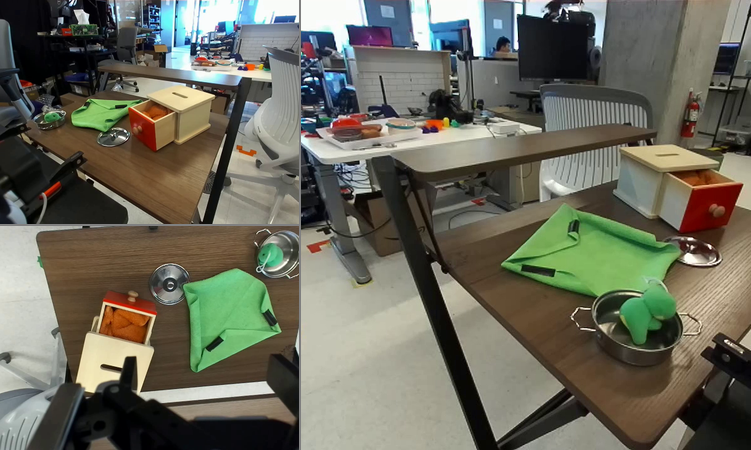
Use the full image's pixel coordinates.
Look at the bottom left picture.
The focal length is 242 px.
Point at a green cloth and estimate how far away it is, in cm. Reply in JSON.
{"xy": [231, 314], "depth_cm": 61.8}
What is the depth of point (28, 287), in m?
1.20
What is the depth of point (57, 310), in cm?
59.2
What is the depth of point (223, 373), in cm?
70.0
